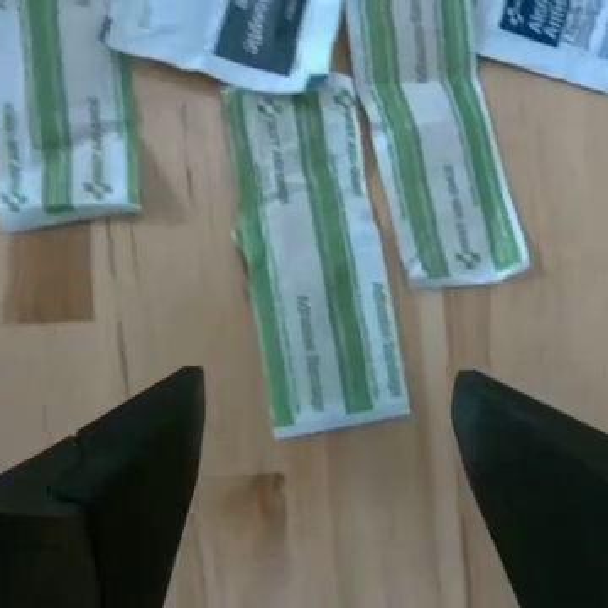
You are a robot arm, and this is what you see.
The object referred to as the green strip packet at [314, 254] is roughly 8.4 centimeters long.
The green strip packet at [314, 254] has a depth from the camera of 13.6 centimeters.
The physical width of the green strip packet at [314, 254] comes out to 3.4 centimeters.
